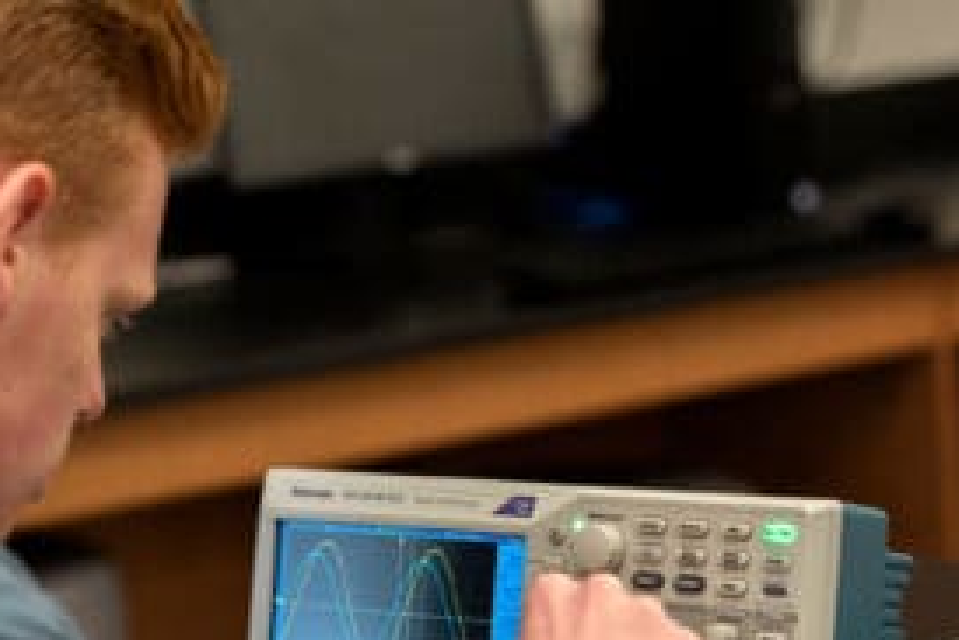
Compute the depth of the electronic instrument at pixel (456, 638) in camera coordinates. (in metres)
1.77 metres
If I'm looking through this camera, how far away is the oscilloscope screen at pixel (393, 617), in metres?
1.78 metres
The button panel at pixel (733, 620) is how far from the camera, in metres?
1.70 metres
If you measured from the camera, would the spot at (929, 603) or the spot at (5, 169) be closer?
The spot at (5, 169)
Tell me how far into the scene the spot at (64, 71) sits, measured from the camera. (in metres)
1.55 metres
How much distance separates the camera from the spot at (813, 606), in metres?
1.69 metres
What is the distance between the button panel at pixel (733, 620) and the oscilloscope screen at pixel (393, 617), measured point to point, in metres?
0.18 metres
